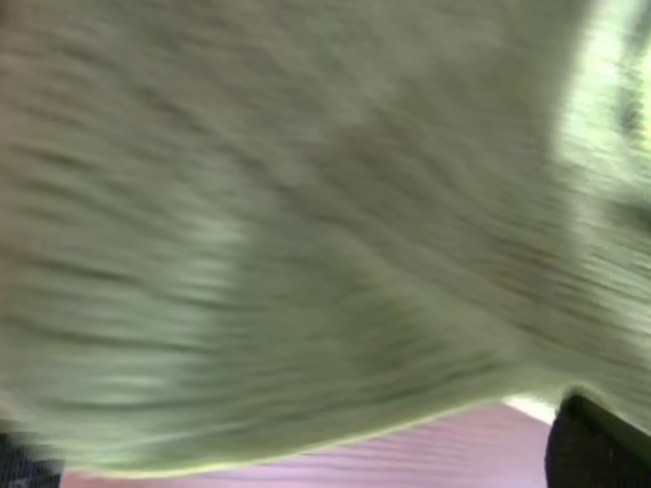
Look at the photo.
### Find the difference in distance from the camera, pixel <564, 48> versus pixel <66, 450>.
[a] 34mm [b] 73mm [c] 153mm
a

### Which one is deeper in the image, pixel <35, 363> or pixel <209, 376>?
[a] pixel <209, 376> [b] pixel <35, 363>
a

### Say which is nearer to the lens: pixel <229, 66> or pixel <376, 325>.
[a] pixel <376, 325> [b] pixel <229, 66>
b

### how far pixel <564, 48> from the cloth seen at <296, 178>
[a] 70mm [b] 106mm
a

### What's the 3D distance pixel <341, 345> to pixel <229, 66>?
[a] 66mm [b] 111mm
a

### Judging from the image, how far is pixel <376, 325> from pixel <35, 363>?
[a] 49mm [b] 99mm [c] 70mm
c

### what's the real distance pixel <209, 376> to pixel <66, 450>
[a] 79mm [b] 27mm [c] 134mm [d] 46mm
b

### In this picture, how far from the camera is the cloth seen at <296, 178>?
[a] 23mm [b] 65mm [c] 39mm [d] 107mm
d

